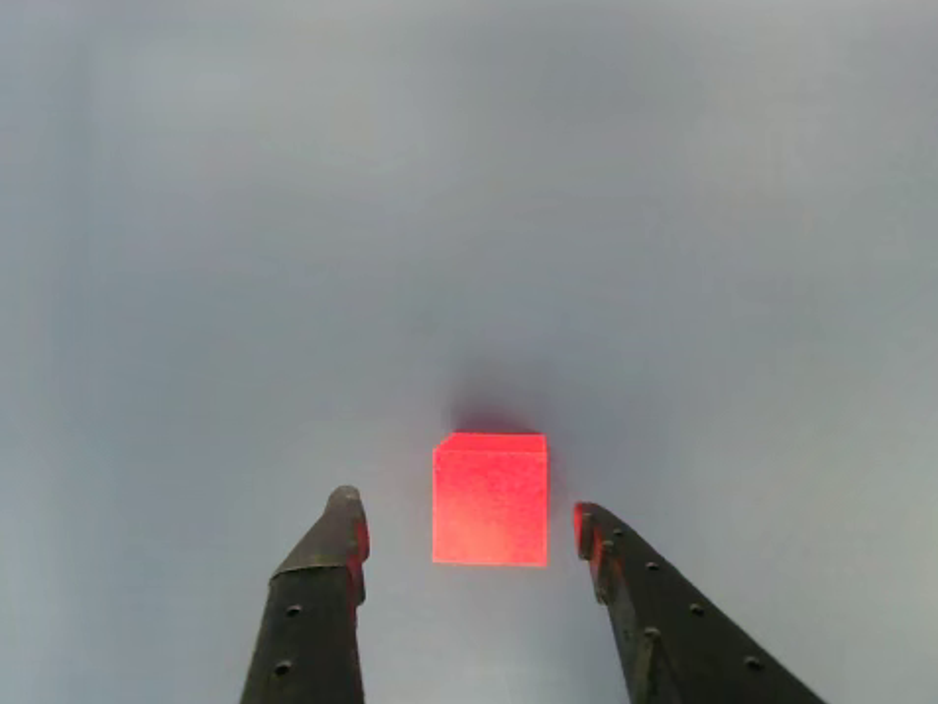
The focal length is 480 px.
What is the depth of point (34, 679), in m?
0.185
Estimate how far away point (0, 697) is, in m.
0.185
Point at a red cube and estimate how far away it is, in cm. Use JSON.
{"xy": [490, 500], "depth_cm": 13.6}
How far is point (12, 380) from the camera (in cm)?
18.1
